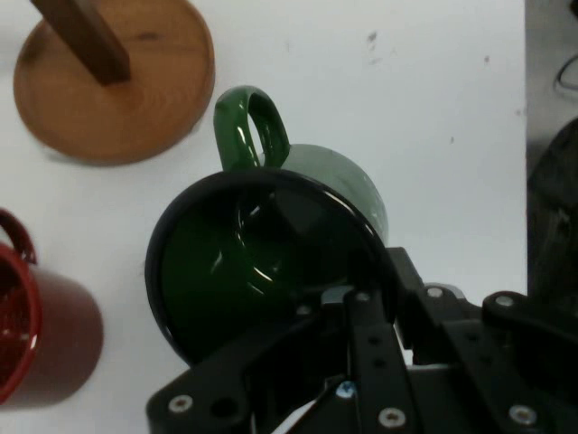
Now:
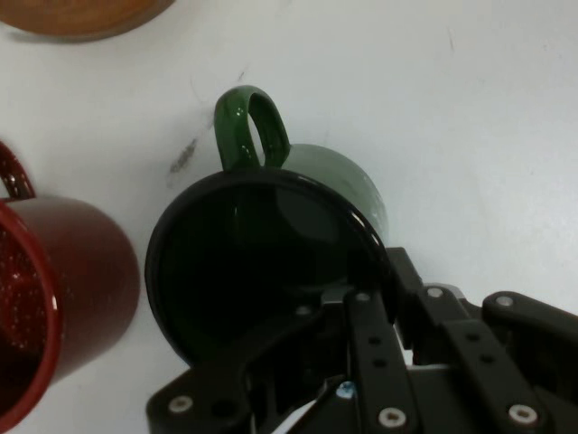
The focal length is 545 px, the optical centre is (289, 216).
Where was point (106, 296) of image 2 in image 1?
[73, 343]
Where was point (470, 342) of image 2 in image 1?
on the gripper
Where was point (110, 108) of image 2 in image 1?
[109, 212]
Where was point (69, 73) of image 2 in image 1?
[85, 185]
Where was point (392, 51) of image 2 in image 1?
hidden
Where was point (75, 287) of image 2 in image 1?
[53, 324]
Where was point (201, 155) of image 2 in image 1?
hidden
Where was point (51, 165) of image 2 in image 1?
[56, 249]
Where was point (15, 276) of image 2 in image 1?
[6, 331]
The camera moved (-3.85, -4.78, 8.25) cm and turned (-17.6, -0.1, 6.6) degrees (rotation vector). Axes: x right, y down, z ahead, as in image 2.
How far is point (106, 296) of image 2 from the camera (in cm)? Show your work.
Match in image 1: (73, 343)
Lens distortion: small
Corrected for the turn = (73, 343) rotated by (17.6, 0.1, -6.6) degrees = (87, 197)
Parallax in y = 197 - 296 = -99 px
Pixels from centre = 197 - 216 = -19 px
Depth = (focal length * move down - pixels from centre * move ahead) / parallax = (545 * (-4.78) - (-19) * 8.25) / (-99) = (-2605.1 - (-156.75)) / (-99) = -2448.35 / (-99) = 24.7 cm
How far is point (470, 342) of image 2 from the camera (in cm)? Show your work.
Match in image 1: it moves with the camera, so can't triangulate
Depth: about 11.7 cm
